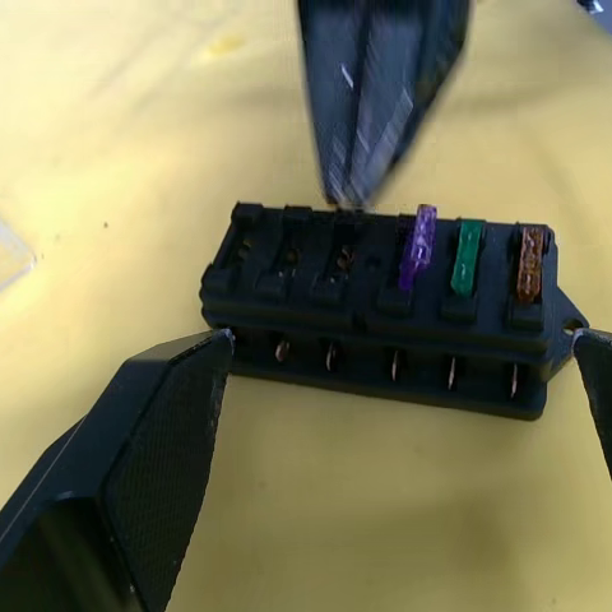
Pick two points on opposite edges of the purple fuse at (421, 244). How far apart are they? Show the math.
Actual span ≈ 2.3 cm
Endpoints: (407, 290), (433, 206)
Span in pixels = √((433 - 407)² + (290 - 206)²) = 88 px
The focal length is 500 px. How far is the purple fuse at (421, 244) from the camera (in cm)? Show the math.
Depth = focal length × actual span / span in pixels = 500 × 2.3 / 88 = 13.1 cm
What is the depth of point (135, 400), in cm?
6.7
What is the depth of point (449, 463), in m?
0.128
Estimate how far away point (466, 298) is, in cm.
12.0
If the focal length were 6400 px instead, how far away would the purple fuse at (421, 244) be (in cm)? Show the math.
Depth = focal length × actual span / span in pixels = 6400 × 2.3 / 88 = 167.3 cm
